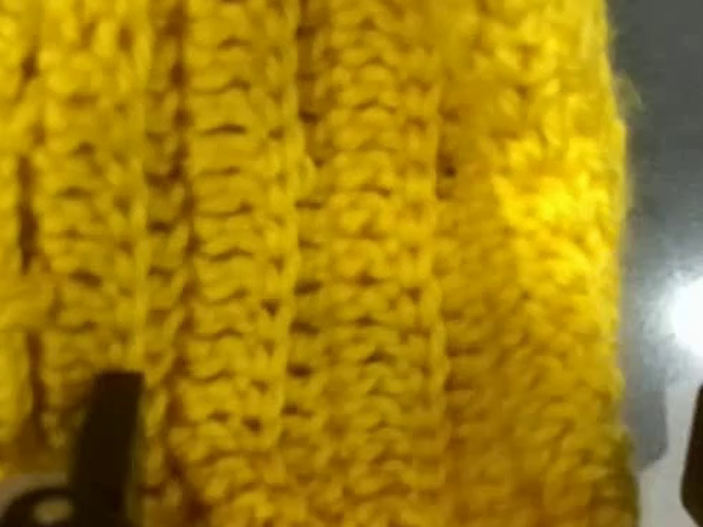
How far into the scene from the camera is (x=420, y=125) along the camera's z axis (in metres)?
0.167

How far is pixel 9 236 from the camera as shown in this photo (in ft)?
0.486

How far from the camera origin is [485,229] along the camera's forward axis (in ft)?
0.551

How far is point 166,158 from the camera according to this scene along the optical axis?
157 mm

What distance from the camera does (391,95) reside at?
0.166m

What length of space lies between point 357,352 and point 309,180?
0.090 ft

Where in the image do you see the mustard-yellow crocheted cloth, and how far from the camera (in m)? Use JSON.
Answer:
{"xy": [245, 224], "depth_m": 0.158}

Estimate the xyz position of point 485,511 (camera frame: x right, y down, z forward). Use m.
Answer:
(0.020, 0.038, 0.161)

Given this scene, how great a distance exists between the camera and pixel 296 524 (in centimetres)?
15.3

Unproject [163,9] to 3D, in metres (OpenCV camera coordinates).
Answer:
(-0.029, -0.038, 0.159)

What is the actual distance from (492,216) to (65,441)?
74 mm

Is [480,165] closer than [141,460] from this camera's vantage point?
No

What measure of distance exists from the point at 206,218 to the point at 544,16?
6.0cm

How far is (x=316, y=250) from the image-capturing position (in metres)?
0.162

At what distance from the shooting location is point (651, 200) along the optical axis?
223 mm

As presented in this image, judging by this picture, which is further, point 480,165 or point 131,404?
point 480,165

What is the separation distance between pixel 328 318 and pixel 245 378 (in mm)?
16
